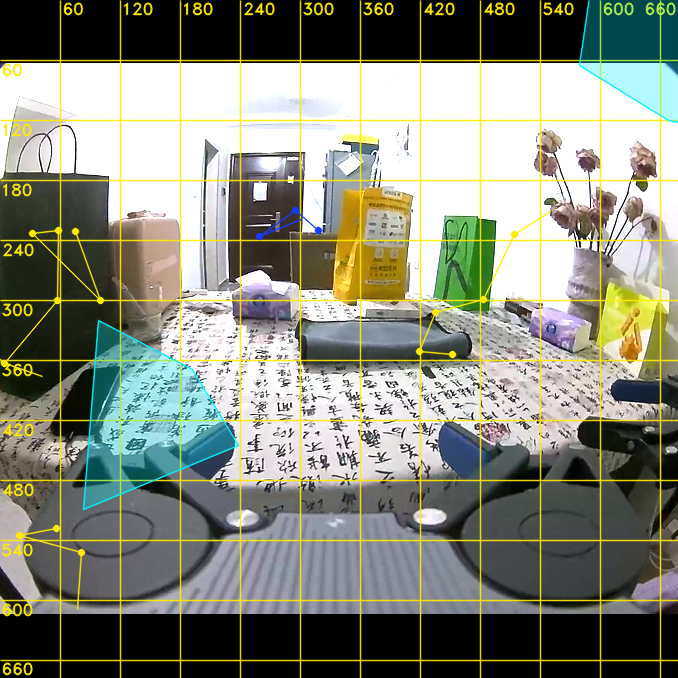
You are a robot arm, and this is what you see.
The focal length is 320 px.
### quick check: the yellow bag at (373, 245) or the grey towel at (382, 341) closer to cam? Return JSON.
{"value": "grey towel"}

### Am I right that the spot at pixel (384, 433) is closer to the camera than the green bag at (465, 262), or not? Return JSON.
{"value": true}

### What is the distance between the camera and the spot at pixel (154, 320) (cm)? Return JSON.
{"value_cm": 52.9}

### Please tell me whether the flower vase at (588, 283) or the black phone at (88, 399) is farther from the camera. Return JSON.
{"value": "flower vase"}

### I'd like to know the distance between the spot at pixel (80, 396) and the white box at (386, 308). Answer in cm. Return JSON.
{"value_cm": 62.0}

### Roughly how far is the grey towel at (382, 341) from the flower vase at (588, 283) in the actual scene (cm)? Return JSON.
{"value_cm": 60.3}

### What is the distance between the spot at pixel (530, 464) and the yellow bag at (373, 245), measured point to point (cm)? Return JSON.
{"value_cm": 73.7}

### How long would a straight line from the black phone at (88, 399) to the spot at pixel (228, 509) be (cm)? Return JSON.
{"value_cm": 38.4}

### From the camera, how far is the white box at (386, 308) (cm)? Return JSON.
{"value_cm": 72.1}

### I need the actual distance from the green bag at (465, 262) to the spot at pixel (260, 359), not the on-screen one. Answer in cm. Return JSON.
{"value_cm": 63.2}

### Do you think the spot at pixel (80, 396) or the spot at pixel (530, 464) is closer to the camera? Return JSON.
{"value": "spot at pixel (530, 464)"}

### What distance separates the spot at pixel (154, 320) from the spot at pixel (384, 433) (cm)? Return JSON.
{"value_cm": 46.3}

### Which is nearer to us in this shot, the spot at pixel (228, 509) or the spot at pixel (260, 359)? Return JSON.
{"value": "spot at pixel (228, 509)"}

